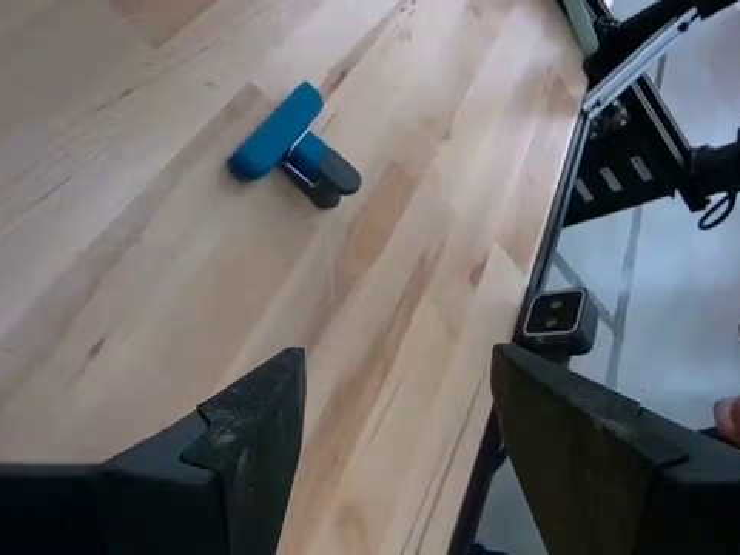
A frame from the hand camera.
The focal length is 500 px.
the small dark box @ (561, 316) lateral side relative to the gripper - Right
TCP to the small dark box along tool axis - 9.9 inches
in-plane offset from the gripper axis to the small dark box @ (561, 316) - 6.0 inches to the right / 3.9 inches down
